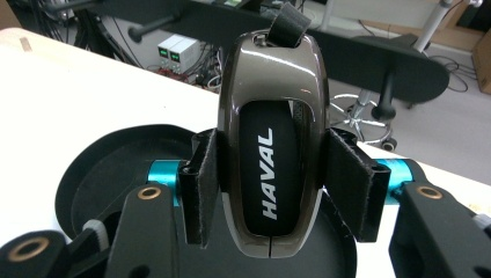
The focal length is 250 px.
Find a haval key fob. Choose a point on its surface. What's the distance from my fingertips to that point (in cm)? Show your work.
Where the fingertips would meet: pixel (265, 153), depth ≈ 11.2 cm
Haval key fob: pixel (273, 123), depth ≈ 8.1 cm
Forward = object depth - fingertip depth = 8.1 - 11.2 = -3.1 cm
Right of the fingertips ≈ 0.0 cm
Down from the fingertips ≈ -1.1 cm
Total distance = √(forward² + right² + down²) = √((-3.1)² + 0.0² + (-1.1)²) = 3.3 cm
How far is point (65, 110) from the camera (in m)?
0.363
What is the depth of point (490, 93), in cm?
172.3
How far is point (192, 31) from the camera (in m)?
0.166
